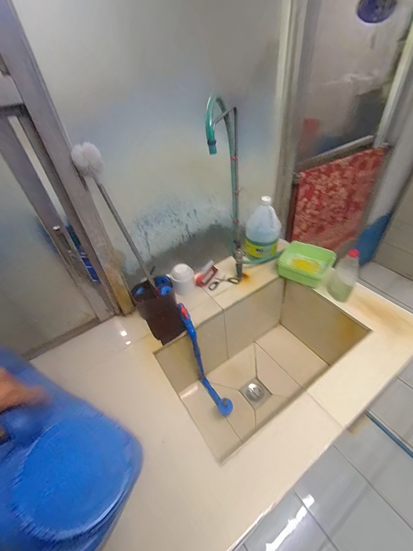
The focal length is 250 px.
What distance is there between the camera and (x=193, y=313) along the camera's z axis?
0.998 meters

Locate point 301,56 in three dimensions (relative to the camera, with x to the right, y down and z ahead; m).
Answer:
(0.323, -0.745, 0.869)

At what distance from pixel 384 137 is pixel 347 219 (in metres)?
0.498

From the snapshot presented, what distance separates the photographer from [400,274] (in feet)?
6.902

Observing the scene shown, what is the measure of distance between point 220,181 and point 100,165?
0.465 m

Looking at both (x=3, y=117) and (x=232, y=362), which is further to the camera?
(x=232, y=362)

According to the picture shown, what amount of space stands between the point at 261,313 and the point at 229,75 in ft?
4.086

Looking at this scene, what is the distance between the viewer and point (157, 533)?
1.820 feet

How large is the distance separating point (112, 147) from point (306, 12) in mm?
744

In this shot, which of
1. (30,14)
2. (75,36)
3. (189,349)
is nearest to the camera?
(30,14)

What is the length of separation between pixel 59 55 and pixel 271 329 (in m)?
1.299

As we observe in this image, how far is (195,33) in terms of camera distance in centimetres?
107.1

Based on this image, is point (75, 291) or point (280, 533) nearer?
point (75, 291)

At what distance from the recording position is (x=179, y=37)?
1.056m

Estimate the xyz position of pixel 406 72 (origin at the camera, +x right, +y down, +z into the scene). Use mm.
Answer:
(1016, -1032, 1295)

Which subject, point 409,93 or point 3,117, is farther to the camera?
point 409,93

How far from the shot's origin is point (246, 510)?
1.884 ft

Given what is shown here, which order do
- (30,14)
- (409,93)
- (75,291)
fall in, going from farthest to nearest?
(409,93) > (75,291) > (30,14)

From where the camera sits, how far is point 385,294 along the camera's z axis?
2200 millimetres

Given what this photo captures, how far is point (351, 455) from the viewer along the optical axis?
1.273 m

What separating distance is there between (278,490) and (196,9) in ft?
5.435

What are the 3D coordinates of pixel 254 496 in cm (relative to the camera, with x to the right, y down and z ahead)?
(11.2, 51.2, 58.9)

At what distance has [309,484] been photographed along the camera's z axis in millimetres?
1231
